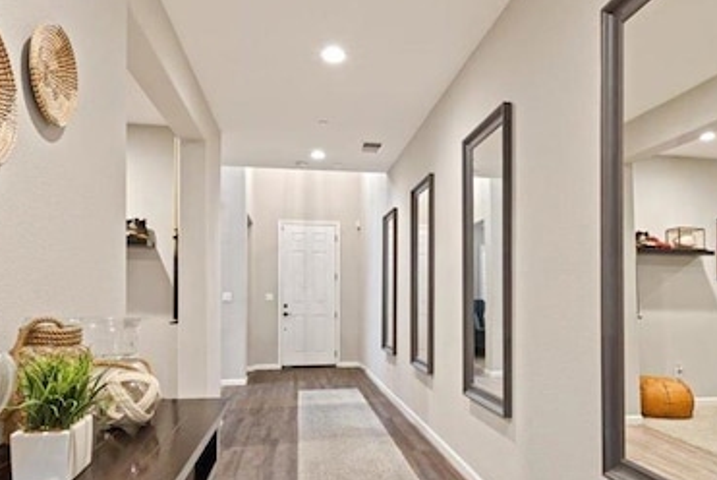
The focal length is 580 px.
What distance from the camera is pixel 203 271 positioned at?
4871 millimetres

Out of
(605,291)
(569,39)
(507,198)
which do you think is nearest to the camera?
(605,291)

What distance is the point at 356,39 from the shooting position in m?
3.65

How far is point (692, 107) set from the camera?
1687 millimetres

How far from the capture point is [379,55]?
12.7 ft

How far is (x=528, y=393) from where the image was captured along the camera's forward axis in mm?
2664

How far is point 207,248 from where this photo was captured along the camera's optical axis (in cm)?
494

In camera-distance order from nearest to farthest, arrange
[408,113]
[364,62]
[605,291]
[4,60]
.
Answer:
[4,60] < [605,291] < [364,62] < [408,113]

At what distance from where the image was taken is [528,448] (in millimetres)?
2629

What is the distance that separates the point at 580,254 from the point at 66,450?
1.82 meters

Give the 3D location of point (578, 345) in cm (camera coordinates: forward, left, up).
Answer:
(218, -86, -41)

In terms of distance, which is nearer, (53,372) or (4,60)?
(53,372)

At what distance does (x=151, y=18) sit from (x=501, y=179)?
6.29 ft

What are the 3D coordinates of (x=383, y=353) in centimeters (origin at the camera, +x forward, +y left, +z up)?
(711, -33, -141)

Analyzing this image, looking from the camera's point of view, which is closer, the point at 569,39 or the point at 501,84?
the point at 569,39

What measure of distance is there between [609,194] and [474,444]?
207 cm

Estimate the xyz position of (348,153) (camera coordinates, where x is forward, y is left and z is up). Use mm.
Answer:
(6432, 82, 909)

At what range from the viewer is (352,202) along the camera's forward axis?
10.0 metres

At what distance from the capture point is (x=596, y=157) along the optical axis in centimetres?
213

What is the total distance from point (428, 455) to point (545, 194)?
95.8 inches

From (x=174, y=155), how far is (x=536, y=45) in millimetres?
3735

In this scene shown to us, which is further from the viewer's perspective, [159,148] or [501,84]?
[159,148]

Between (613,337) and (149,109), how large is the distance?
4.49 metres
